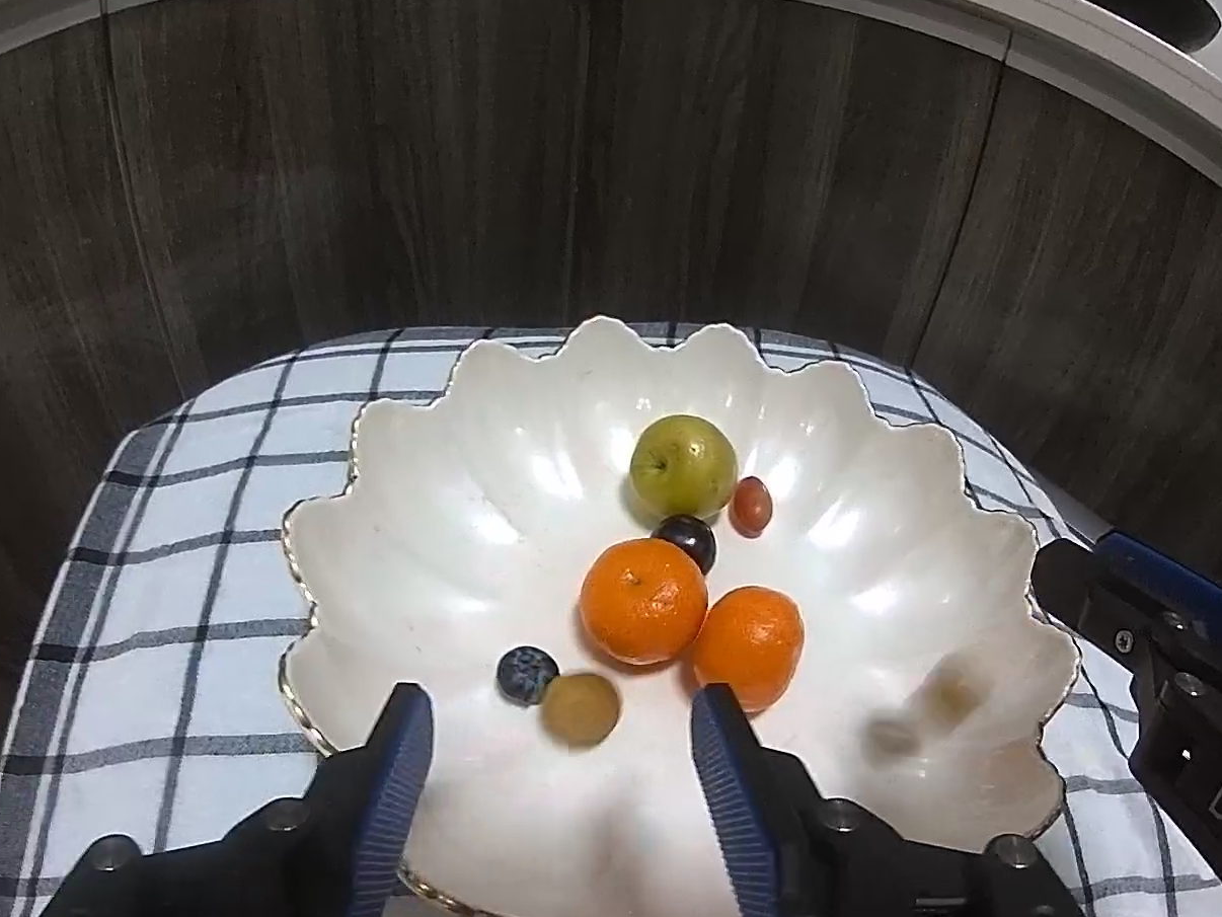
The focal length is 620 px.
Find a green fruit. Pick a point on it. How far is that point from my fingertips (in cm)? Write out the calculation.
Where the fingertips would meet: pixel (558, 699), depth ≈ 13.1 cm
Green fruit: pixel (683, 464), depth ≈ 25.6 cm
Ahead = object depth - fingertip depth = 25.6 - 13.1 = 12.5 cm
Right of the fingertips ≈ 5.2 cm
Down from the fingertips ≈ -6.5 cm
Straight-line distance = √(ahead² + right² + down²) = √(12.5² + 5.2² + (-6.5)²) = 15.0 cm
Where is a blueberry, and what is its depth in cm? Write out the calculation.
Pixel: (683, 532)
Opposite edges: (664, 519), (715, 556)
Span in pixels = √((715 - 664)² + (556 - 519)²) = 63 px
Physical span ≈ 2.6 cm
Depth = focal length · physical span / span in pixels = 620 · 2.6 / 63 = 25.6 cm
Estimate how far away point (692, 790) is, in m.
0.199
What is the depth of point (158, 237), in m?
0.314
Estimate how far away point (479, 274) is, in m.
0.574
